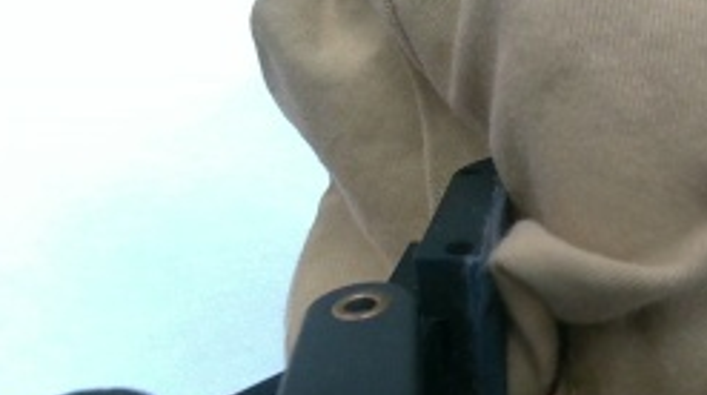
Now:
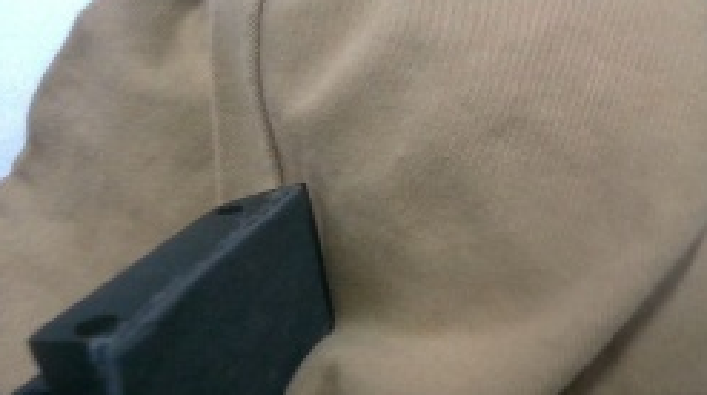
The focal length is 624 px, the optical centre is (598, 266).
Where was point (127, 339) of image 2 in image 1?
on the gripper
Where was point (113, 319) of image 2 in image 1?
on the gripper
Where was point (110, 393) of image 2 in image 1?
on the gripper
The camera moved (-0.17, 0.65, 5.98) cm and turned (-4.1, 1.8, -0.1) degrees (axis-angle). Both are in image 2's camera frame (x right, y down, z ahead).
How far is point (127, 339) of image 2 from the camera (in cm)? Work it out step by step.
Same point in image 1: it moves with the camera, so can't triangulate
Depth by eye ≈ 5.4 cm
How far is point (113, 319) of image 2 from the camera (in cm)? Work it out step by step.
Same point in image 1: it moves with the camera, so can't triangulate
Depth by eye ≈ 5.6 cm
